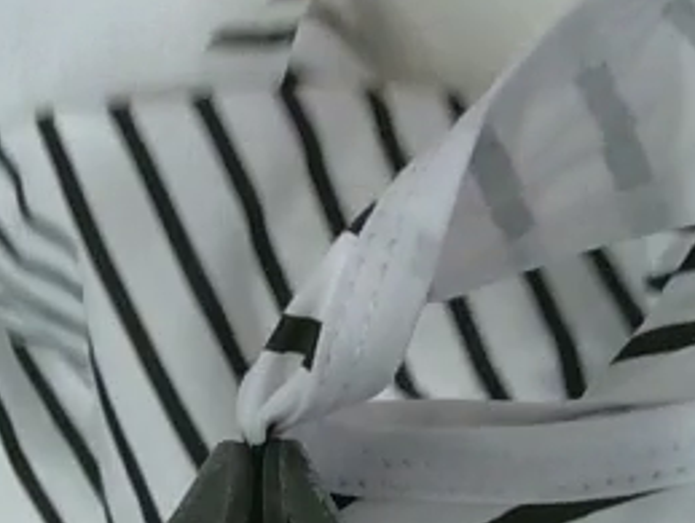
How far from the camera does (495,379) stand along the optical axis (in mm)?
257

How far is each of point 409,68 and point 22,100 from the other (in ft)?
0.430

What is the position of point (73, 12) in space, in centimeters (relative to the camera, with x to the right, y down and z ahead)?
(-8.6, -7.8, 32.8)

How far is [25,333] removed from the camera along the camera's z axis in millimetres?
322

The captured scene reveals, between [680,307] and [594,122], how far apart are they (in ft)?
0.149

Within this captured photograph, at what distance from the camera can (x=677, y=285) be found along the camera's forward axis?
22.8 centimetres

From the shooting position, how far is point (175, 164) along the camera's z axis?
27.5 cm

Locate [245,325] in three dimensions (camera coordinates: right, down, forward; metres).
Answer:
(-0.027, 0.017, 0.272)

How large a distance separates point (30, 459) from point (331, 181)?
0.145 m

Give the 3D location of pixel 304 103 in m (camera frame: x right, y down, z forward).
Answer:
(-0.011, -0.040, 0.271)

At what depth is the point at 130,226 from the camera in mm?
279

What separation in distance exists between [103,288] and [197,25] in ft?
0.278

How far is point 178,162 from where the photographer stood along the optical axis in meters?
0.275

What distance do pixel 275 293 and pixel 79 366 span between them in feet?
0.261

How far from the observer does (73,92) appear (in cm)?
32.9

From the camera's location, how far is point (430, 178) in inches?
6.58

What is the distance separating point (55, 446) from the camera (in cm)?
32.7
